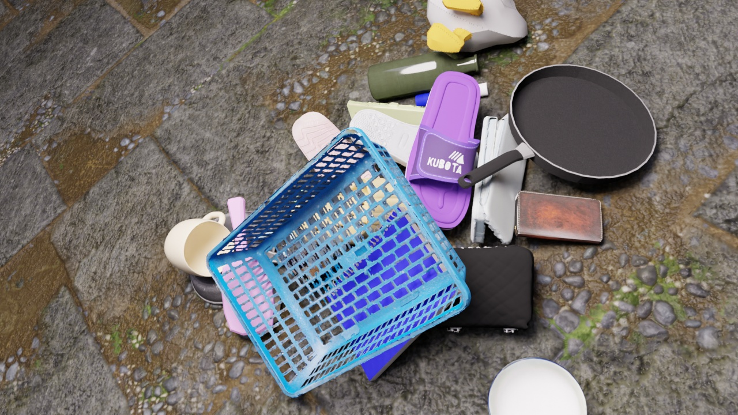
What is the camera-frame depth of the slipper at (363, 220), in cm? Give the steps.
Opposite edges: (299, 228), (414, 221)
True span parallel to the image plane ≈ 18.9 cm
Span in pixels = √((414 - 299)² + (228 - 221)²) = 115 px
Focal length ≈ 530 px
Distance = focal length · true span / span in pixels = 530 · 18.9 / 115 = 87.1 cm
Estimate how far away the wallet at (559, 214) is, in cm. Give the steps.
Opposite edges: (515, 212), (602, 222)
True span parallel to the image plane ≈ 13.0 cm
Span in pixels = √((602 - 515)² + (222 - 212)²) = 88 px
Distance = focal length · true span / span in pixels = 530 · 13.0 / 88 = 78.3 cm
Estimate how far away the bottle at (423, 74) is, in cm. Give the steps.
Opposite edges: (368, 85), (477, 60)
True span parallel to the image plane ≈ 21.3 cm
Span in pixels = √((477 - 368)² + (85 - 60)²) = 112 px
Distance = focal length · true span / span in pixels = 530 · 21.3 / 112 = 100.8 cm
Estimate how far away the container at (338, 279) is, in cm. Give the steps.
Opposite edges: (241, 324), (425, 208)
True span parallel to the image plane ≈ 30.5 cm
Span in pixels = √((425 - 241)² + (324 - 208)²) = 218 px
Distance = focal length · true span / span in pixels = 530 · 30.5 / 218 = 74.2 cm
